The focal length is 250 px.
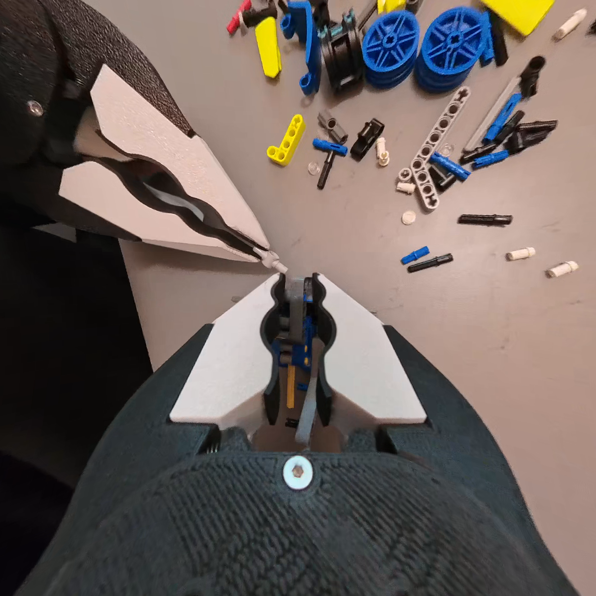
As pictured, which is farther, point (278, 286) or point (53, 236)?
point (53, 236)

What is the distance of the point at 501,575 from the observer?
3.8 centimetres

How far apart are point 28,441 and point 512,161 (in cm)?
33.5

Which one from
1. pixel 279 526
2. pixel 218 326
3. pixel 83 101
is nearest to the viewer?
pixel 279 526

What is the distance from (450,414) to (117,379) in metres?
0.246

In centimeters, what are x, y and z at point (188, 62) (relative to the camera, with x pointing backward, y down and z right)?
(-20.0, -18.9, -8.7)

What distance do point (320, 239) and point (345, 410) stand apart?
0.129 m

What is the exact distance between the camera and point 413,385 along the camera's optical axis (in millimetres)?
72

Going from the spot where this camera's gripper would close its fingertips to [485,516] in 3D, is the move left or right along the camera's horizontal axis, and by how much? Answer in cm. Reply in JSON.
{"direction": "right", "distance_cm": 3.3}

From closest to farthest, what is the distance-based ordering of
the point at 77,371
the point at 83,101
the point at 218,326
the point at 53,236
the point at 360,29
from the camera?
1. the point at 218,326
2. the point at 83,101
3. the point at 360,29
4. the point at 77,371
5. the point at 53,236

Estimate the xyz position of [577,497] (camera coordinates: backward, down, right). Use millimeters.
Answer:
(-136, 108, 152)

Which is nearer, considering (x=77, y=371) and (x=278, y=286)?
(x=278, y=286)

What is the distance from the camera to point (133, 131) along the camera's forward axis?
0.114m

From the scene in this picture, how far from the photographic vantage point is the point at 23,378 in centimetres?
17.2

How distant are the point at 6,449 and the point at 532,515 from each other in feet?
1.031

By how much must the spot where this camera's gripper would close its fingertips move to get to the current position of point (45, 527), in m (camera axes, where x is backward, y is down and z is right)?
(-0.012, 0.165, -0.166)

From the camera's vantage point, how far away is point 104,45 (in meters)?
0.101

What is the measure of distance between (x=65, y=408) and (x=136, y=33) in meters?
0.311

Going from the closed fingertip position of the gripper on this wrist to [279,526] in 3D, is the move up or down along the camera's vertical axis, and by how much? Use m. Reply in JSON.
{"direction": "down", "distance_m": 0.054}

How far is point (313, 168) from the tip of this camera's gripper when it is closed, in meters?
0.077

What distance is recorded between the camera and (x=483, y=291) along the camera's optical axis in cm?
14.5

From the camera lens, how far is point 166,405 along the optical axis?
0.066m

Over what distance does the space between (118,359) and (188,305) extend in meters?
0.078

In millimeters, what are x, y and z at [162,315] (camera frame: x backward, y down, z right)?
(-226, 16, -123)

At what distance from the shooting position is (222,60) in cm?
19.1

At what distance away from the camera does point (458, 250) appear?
0.487ft

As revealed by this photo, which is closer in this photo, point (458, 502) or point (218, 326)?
point (458, 502)
